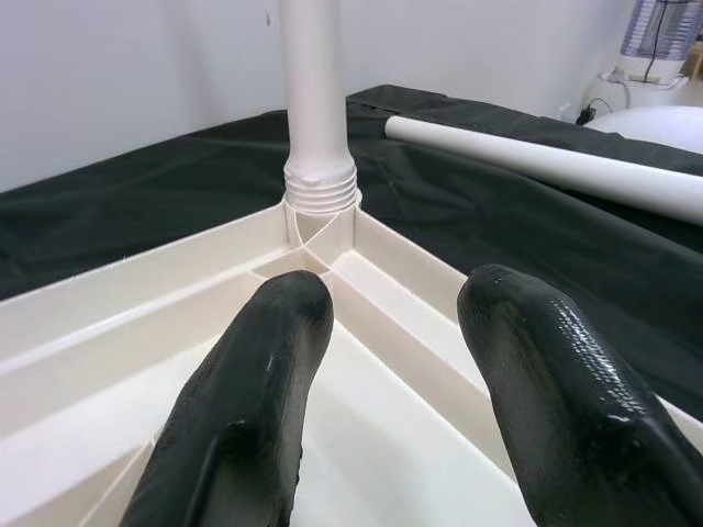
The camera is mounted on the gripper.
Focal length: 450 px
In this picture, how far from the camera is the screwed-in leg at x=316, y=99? approx. 25.1 cm
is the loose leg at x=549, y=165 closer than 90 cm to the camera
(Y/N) Y
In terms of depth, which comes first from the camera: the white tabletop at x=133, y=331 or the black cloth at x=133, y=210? the white tabletop
